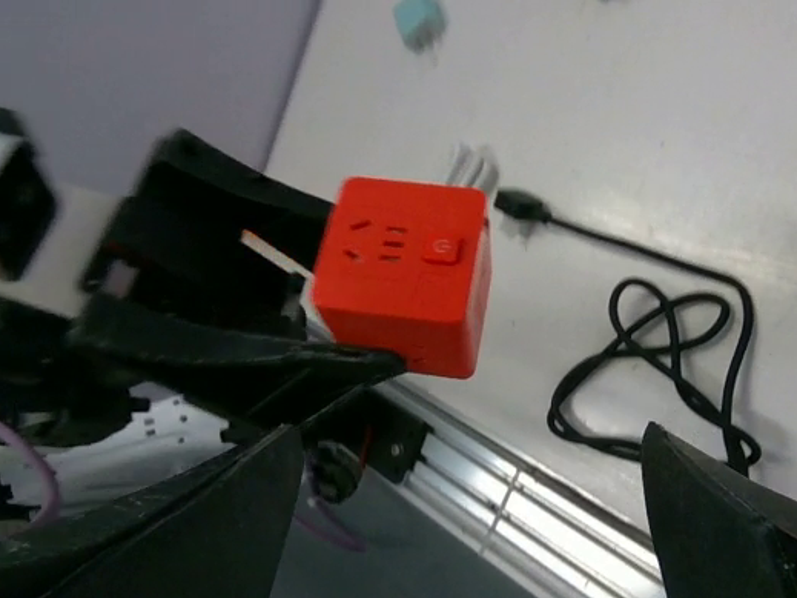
the red cube socket lateral offset from the gripper axis: Left: 27 mm
remaining stroke from the fingertips to the red cube socket: 92 mm
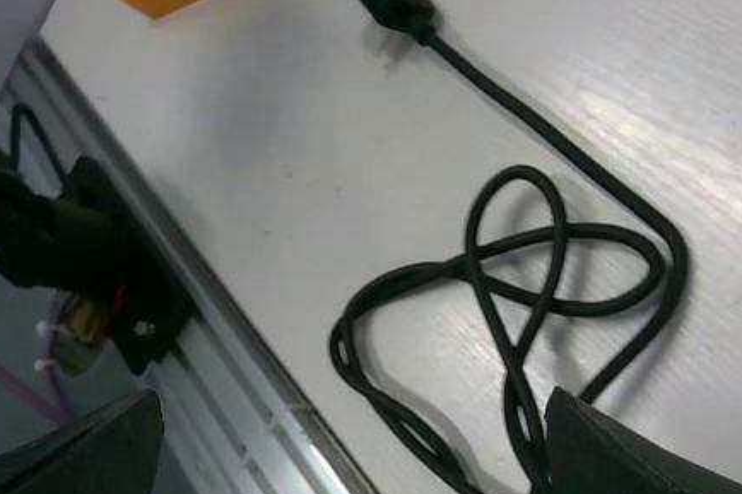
the black plug seen at (397, 2) lateral offset from the gripper axis: Right: 15 mm
remaining stroke from the fingertips to the black plug seen at (397, 2): 266 mm
